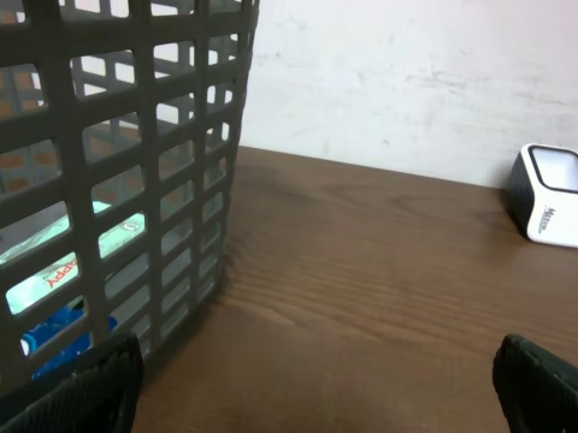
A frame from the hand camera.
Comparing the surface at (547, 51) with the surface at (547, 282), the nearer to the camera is the surface at (547, 282).
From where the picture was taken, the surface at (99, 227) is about 16.1 centimeters away.
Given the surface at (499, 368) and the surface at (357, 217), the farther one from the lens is the surface at (357, 217).
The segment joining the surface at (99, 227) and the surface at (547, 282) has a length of 42.4 centimeters.
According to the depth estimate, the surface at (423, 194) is 54.3 centimeters from the camera.
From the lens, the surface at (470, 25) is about 48.3 centimeters away.
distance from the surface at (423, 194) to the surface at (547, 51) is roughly 24.0 centimeters
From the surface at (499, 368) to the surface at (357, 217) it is 39.0 centimeters.
